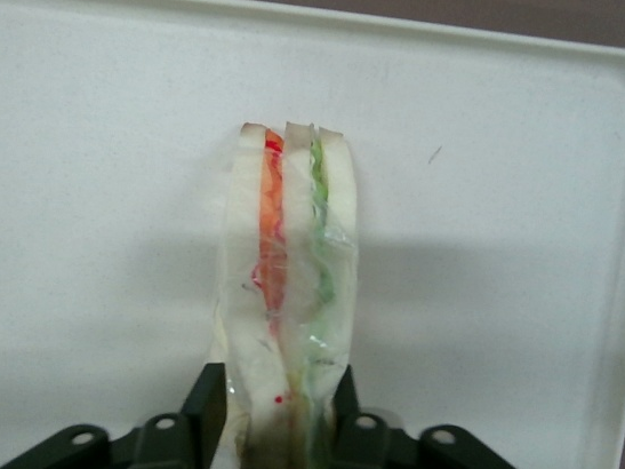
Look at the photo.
viewer distance to the spot at pixel [351, 200] (meters) = 0.157
range to the spot at pixel [311, 372] (meters) = 0.141
measured depth of the spot at pixel [1, 141] (meters) = 0.192
camera-to-spot at pixel [383, 364] distance (meters) = 0.218
the spot at pixel [21, 87] vs the spot at pixel [263, 172] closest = spot at pixel [263, 172]
the spot at pixel [326, 357] z-depth (meters) = 0.142
